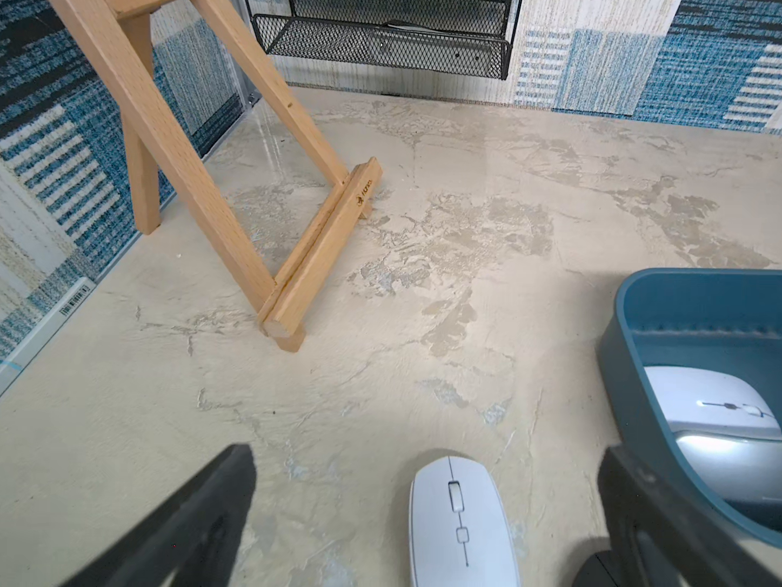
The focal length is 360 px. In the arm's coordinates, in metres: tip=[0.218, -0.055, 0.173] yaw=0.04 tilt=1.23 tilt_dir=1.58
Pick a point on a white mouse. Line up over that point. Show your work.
White mouse: at (460, 543)
Going straight down, the gripper lands at: (415, 543)
Gap right in the image ≈ 0.024 m
Gap up in the image ≈ -0.001 m
Image right, in the arm's axes = (cos(yaw), sin(yaw)) = (cos(0.04), sin(0.04)) = (0.999, 0.040)
Image up, in the arm's axes = (-sin(yaw), cos(yaw)) = (-0.040, 0.999)
Move = gap right × image right + gap up × image up = 0.024 × (0.999, 0.040) + (-0.001) × (-0.040, 0.999) = (0.024, 0.000) m
New position = tip + move = (0.218, -0.055) + (0.024, 0.000) = (0.242, -0.055) m
Length of the move = √(0.024² + 0.000²) = 0.024 m
Lined up already (within 0.02 m)? 0.024 ≥ 0.02, so no
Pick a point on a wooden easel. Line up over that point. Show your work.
Wooden easel: at (104, 7)
Going straight down, the gripper lands at: (415, 543)
Gap right in the image ≈ -0.171 m
Gap up in the image ≈ 0.188 m
Image right, in the arm's axes = (cos(yaw), sin(yaw)) = (cos(0.04), sin(0.04)) = (0.999, 0.040)
Image up, in the arm's axes = (-sin(yaw), cos(yaw)) = (-0.040, 0.999)
Move = gap right × image right + gap up × image up = -0.171 × (0.999, 0.040) + 0.188 × (-0.040, 0.999) = (-0.178, 0.181) m
New position = tip + move = (0.218, -0.055) + (-0.178, 0.181) = (0.040, 0.126) m
Length of the move = √((-0.178)² + 0.181²) = 0.254 m
Lined up already (within 0.02 m)? 0.254 ≥ 0.02, so no
